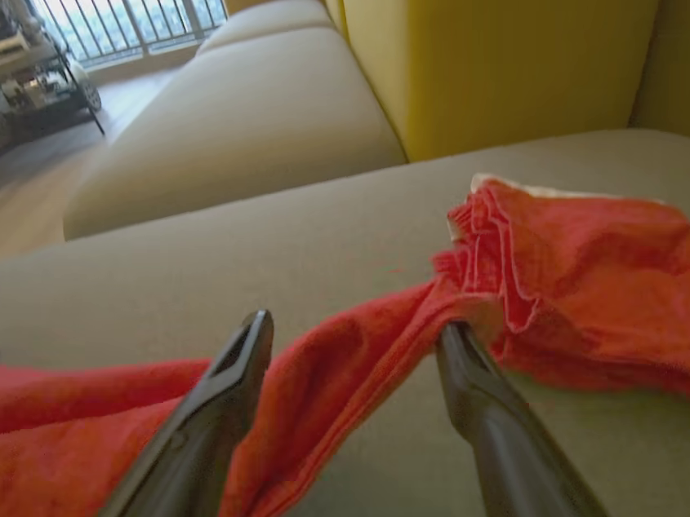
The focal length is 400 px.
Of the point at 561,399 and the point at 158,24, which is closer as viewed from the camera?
the point at 561,399

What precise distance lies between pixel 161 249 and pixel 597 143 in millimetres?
468

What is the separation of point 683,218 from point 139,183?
66.0cm

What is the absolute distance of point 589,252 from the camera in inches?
8.62

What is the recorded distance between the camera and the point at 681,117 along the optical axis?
0.500m

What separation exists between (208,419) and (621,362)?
18.5cm

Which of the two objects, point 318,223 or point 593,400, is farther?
point 318,223

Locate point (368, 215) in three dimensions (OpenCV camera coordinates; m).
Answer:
(0.021, -0.038, 0.362)

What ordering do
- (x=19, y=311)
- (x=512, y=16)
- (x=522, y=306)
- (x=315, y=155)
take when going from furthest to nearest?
(x=315, y=155) > (x=512, y=16) > (x=19, y=311) > (x=522, y=306)

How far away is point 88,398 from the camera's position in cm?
18.5

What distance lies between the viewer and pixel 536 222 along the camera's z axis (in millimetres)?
240

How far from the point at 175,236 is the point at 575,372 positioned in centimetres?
35.2

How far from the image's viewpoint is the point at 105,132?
226.1 centimetres

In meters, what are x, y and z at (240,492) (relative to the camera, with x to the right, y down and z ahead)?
(-0.037, 0.083, 0.137)

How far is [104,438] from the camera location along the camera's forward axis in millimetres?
165

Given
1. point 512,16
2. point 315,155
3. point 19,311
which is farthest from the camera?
point 315,155

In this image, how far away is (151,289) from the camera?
1.076 feet

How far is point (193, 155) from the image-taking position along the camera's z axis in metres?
0.650

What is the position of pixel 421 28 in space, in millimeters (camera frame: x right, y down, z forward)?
(96, -287, 520)

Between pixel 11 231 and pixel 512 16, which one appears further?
pixel 11 231

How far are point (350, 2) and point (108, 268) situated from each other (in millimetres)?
1029

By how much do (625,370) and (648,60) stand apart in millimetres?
538

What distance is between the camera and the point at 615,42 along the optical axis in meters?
0.508
